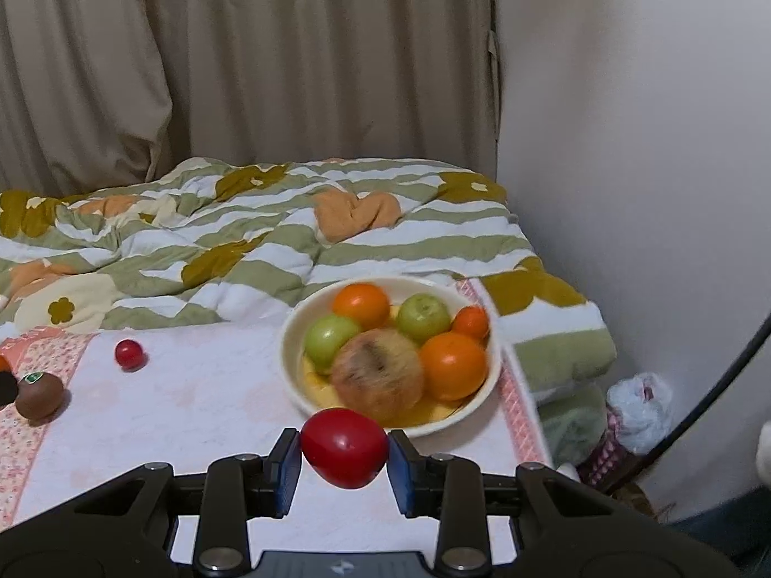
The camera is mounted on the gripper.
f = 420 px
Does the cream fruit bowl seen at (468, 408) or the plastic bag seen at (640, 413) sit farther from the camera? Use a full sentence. Of the cream fruit bowl seen at (468, 408) and the plastic bag seen at (640, 413), the more distant from the viewpoint is the plastic bag.
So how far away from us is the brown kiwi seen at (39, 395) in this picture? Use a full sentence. The camera is separated from the brown kiwi seen at (39, 395) by 34.0 cm.
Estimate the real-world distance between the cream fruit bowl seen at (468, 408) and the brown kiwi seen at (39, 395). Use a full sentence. The 3D distance between the cream fruit bowl seen at (468, 408) and the brown kiwi seen at (39, 395) comes to 41.0 cm.
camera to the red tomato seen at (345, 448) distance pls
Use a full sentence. The red tomato seen at (345, 448) lies at roughly 12.8 cm from the camera.
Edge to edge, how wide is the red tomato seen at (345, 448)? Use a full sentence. The span of the red tomato seen at (345, 448) from edge to edge is 2.9 cm.
